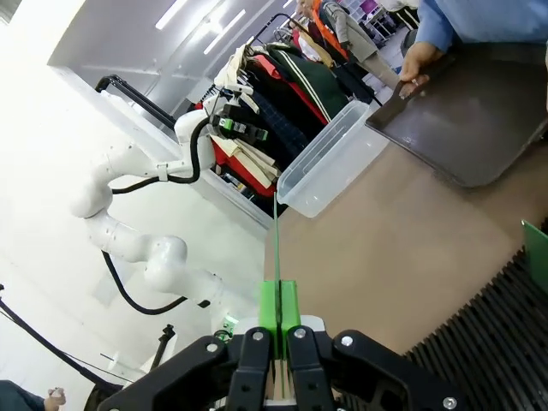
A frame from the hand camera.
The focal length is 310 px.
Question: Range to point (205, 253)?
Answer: About 6.9 feet

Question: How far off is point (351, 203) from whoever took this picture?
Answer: About 2.2 feet

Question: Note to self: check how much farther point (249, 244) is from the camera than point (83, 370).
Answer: About 4.9 feet

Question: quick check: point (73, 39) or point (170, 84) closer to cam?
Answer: Point (73, 39)

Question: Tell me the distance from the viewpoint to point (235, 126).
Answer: About 2.4 feet

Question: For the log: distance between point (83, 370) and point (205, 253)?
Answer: About 4.9 feet

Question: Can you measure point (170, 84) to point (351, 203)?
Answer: About 15.6 feet

